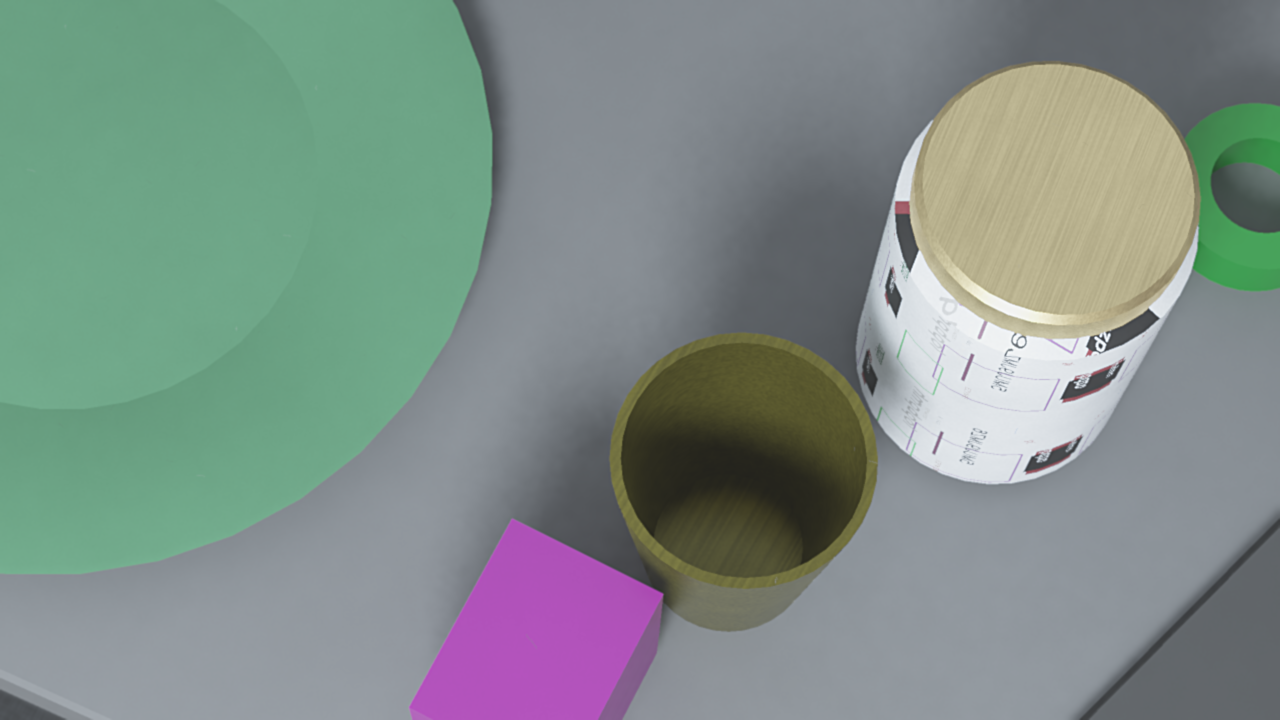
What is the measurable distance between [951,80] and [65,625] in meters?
0.324

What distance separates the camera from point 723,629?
81.3 cm

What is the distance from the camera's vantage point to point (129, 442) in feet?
2.706

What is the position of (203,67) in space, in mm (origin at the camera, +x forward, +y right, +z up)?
(871, -138, 93)

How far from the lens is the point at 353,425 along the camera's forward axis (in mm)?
821

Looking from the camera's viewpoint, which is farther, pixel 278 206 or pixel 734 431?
pixel 278 206

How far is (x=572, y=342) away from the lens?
84.7cm

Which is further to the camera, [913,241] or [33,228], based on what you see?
[33,228]

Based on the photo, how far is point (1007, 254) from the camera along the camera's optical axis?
71.2 centimetres

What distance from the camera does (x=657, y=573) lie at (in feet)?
2.510

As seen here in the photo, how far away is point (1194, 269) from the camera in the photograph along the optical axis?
859mm

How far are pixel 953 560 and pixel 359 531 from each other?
17.8 cm

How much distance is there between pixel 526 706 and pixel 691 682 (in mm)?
86

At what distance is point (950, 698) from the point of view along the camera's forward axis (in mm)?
812

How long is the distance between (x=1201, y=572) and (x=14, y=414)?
0.360 m

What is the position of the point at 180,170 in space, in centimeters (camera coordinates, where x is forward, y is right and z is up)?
(85.9, -14.3, 5.9)

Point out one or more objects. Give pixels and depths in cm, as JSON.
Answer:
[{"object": "cup", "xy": [741, 475], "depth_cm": 82.9}]
